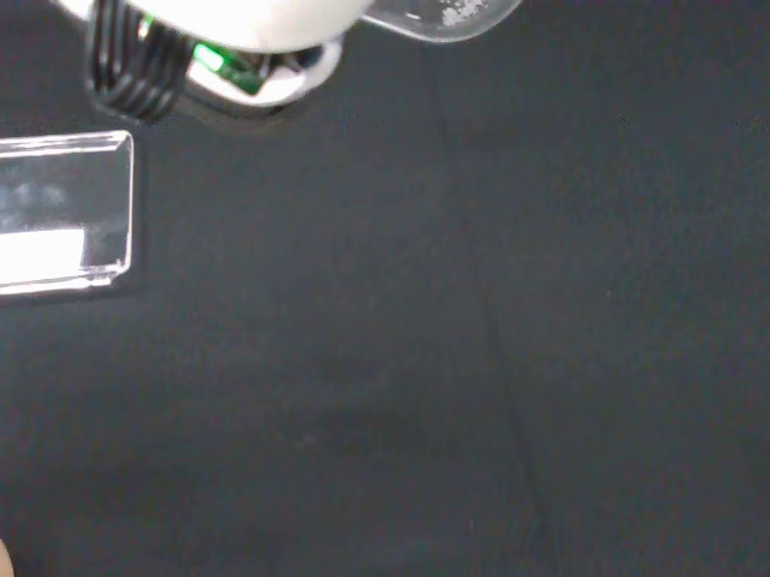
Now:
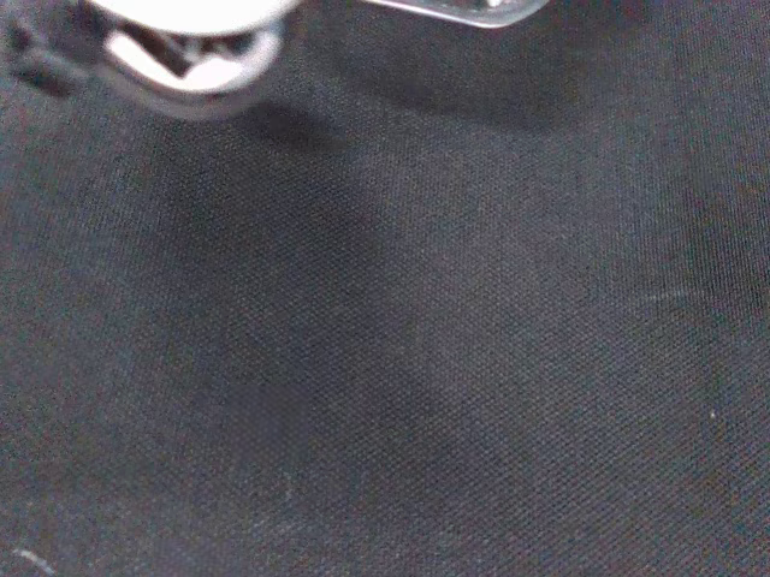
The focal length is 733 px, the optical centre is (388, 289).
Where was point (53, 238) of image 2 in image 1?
[284, 350]
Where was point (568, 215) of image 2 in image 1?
[446, 305]
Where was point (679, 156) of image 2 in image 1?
[480, 276]
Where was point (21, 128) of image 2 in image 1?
[261, 318]
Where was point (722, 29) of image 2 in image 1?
[489, 225]
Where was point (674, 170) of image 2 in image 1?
[479, 281]
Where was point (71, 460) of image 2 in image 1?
[313, 412]
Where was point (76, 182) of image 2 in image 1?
[285, 331]
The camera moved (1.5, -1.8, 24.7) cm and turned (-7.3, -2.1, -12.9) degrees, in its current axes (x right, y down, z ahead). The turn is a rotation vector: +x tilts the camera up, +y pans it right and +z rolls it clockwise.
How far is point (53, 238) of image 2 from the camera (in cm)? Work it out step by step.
In image 1: (284, 350)
Lens distortion: small
With the camera's turn undone = (284, 350) rotated by (7.3, 2.1, 12.9) degrees = (311, 236)
Parallax in x = 311 - 53 = 258 px
Pixels from centre = 311 - 388 = -77 px
Depth = (focal length · move right - pixels from centre · move ahead) / parallax = (733 · 1.5 - (-77) · 24.7) / 258 = (1099.5 - (-1901.9)) / 258 = 3001.4 / 258 = 11.6 cm
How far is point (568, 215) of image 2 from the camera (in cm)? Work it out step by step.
In image 1: (446, 305)
Lens distortion: small
With the camera's turn undone = (446, 305) rotated by (7.3, 2.1, 12.9) degrees = (479, 228)
Parallax in x = 479 - 568 = -89 px
Pixels from centre = 479 - 388 = 91 px
Depth = (focal length · move right - pixels from centre · move ahead) / parallax = (733 · 1.5 - 91 · 24.7) / (-89) = (1099.5 - 2247.7) / (-89) = -1148.2 / (-89) = 12.9 cm
